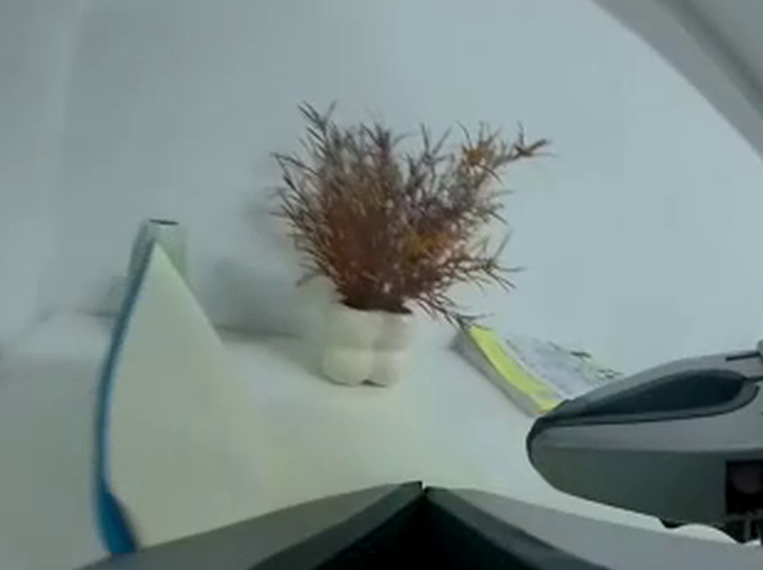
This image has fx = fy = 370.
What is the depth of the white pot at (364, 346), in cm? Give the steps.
True size ≈ 8.9 cm
Opposite edges: (318, 340), (409, 349)
Apparent size = √((409 − 318)² + (349 − 340)²) = 91 px
Distance from the camera = focal length × true size ÷ apparent size = 370 × 8.9 ÷ 91 = 36.2 cm
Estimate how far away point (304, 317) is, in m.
0.431
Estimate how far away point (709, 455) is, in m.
0.091
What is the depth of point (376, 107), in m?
0.391
